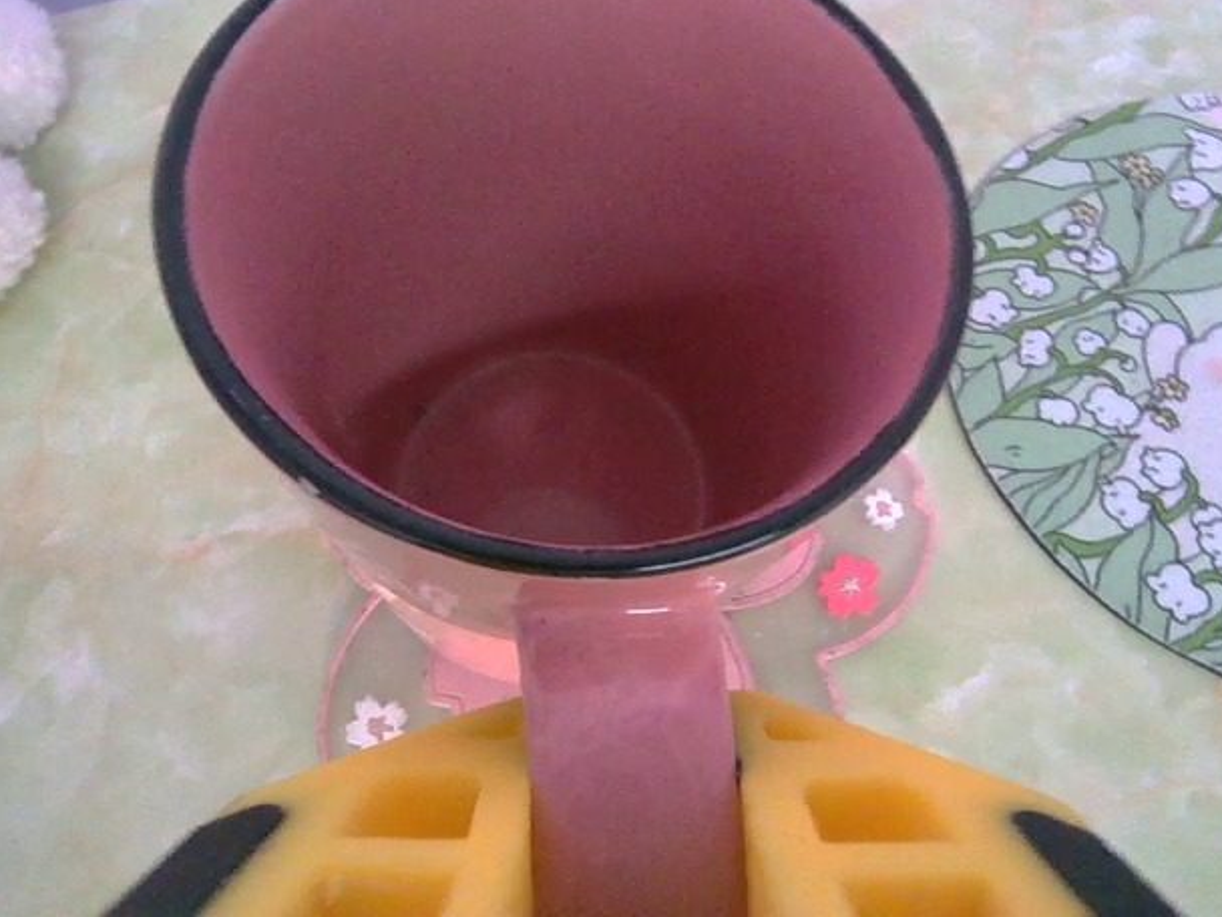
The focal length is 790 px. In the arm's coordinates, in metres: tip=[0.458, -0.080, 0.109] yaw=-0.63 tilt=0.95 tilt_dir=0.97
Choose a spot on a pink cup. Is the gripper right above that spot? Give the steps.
Pink cup: at (565, 254)
Where the gripper would land: (644, 680)
Error right in the image ~ -0.015 m
Error up in the image ~ 0.072 m
Image right, in the arm's axes = (cos(yaw), sin(yaw)) = (cos(-0.63), sin(-0.63)) = (0.808, -0.589)
Image up, in the arm's axes = (-sin(yaw), cos(yaw)) = (0.589, 0.808)
Move = error right * image right + error up * image up = -0.015 * (0.808, -0.589) + 0.072 * (0.589, 0.808) = (0.030, 0.067) m
Target = tip + move = (0.458, -0.080) + (0.030, 0.067) = (0.488, -0.013) m
Distance to move = sqrt(0.030**2 + 0.067**2) = 0.073 m
Lined up (within 0.02 m)? 0.073 >= 0.02, so no
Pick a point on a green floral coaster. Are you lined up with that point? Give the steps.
Green floral coaster: at (1114, 379)
Where the gripper would land: (644, 680)
Error right in the image ~ 0.117 m
Error up in the image ~ 0.088 m
Image right, in the arm's axes = (cos(yaw), sin(yaw)) = (cos(-0.63), sin(-0.63)) = (0.808, -0.589)
Image up, in the arm's axes = (-sin(yaw), cos(yaw)) = (0.589, 0.808)
Move = error right * image right + error up * image up = 0.117 * (0.808, -0.589) + 0.088 * (0.589, 0.808) = (0.146, 0.002) m
Target = tip + move = (0.458, -0.080) + (0.146, 0.002) = (0.604, -0.078) m
Distance to move = sqrt(0.146**2 + 0.002**2) = 0.146 m
Lined up (within 0.02 m)? 0.146 >= 0.02, so no
